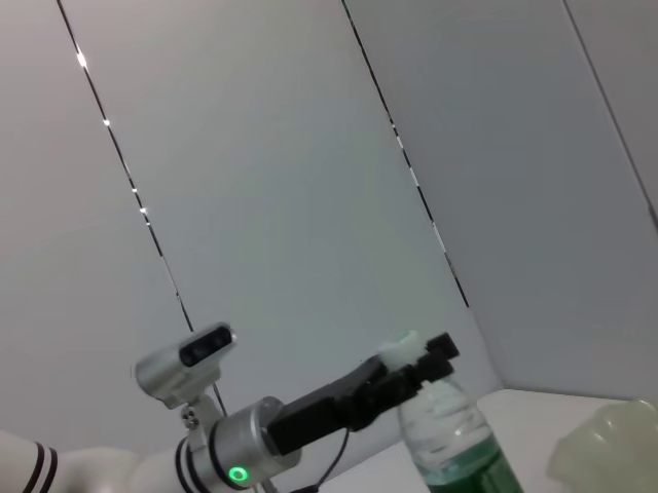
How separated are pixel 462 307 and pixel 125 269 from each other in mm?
500

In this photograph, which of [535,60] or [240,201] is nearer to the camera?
[535,60]

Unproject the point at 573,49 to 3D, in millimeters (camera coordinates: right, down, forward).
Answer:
(233, -195, 618)

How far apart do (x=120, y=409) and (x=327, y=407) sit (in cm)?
44.8

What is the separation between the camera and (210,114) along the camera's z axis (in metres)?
0.89

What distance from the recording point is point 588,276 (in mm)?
711

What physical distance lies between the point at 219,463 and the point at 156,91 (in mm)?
570

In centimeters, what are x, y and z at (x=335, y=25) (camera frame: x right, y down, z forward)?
(-0.1, -34.5, 96.6)

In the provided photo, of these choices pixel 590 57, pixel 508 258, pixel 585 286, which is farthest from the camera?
pixel 508 258

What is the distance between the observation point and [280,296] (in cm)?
88.7

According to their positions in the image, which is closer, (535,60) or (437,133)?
(535,60)

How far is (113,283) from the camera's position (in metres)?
0.82

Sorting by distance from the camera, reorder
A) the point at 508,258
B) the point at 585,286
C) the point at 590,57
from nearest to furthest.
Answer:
1. the point at 590,57
2. the point at 585,286
3. the point at 508,258

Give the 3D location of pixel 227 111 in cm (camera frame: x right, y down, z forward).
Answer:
(-15.5, -19.6, 89.6)

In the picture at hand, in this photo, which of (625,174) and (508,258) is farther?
(508,258)

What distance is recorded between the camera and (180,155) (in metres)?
0.87

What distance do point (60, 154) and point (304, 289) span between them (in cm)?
37.2

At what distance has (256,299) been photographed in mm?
876

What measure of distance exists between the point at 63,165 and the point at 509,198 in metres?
0.58

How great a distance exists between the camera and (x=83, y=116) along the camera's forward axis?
2.737 feet

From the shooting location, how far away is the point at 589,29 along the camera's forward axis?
592mm

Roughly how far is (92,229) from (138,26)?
0.29 meters

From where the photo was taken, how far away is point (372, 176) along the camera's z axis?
95.6cm
